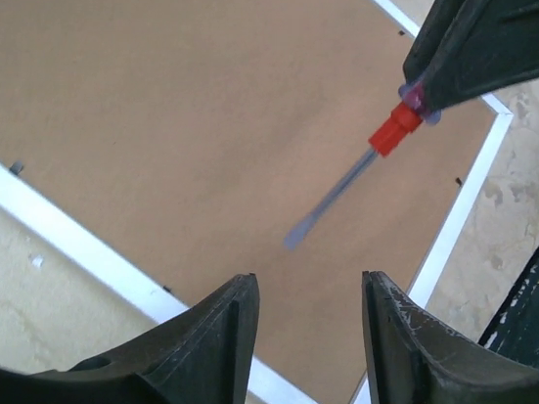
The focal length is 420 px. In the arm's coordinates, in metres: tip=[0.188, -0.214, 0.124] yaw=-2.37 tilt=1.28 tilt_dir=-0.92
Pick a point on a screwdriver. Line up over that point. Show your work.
Screwdriver: pixel (341, 186)
Spot straight below the gripper: (245, 326)
Gap right in the picture ≈ 0.056 m
Gap up in the picture ≈ 0.096 m
Picture right, in the arm's axes = (cos(yaw), sin(yaw)) = (cos(-2.37), sin(-2.37)) = (-0.717, -0.697)
Picture up, in the arm's axes = (-sin(yaw), cos(yaw)) = (0.697, -0.717)
Move = gap right × picture right + gap up × picture up = 0.056 × (-0.717, -0.697) + 0.096 × (0.697, -0.717) = (0.027, -0.108) m
New position = tip + move = (0.188, -0.214) + (0.027, -0.108) = (0.215, -0.322) m
Length of the move = √(0.027² + (-0.108)²) = 0.111 m
Lined up before moving (within 0.02 m)? 0.111 ≥ 0.02, so no
